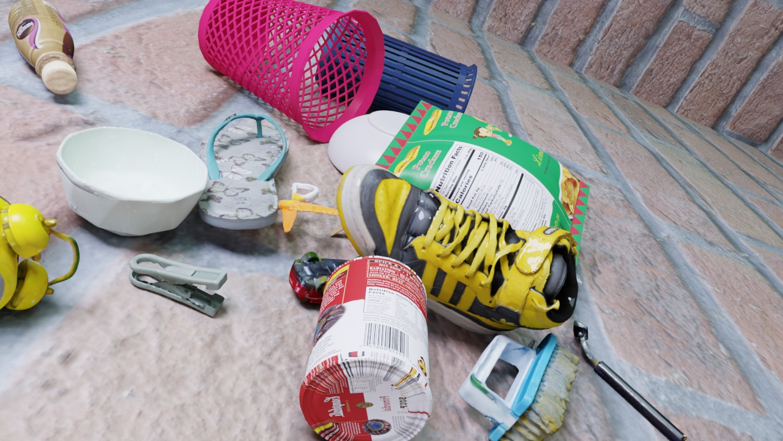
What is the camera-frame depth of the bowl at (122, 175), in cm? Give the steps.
Edge pixels: (61, 179), (207, 179)
Real span across the view: about 12.6 cm
Span in the image = 207 - 61 = 146 px
Focal length: about 560 px
Depth = focal length * real span / span in the image = 560 * 12.6 / 146 = 48.3 cm
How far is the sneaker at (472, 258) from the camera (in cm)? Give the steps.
Edge pixels: (338, 214), (577, 296)
Real span across the view: about 21.4 cm
Span in the image = sqrt((577 - 338)^2 + (296 - 214)^2) = 253 px
Depth = focal length * real span / span in the image = 560 * 21.4 / 253 = 47.4 cm
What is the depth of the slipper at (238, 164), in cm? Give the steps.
Edge pixels: (243, 113), (243, 230)
Real span across the view: about 12.3 cm
Span in the image = 230 - 113 = 117 px
Depth = focal length * real span / span in the image = 560 * 12.3 / 117 = 58.9 cm
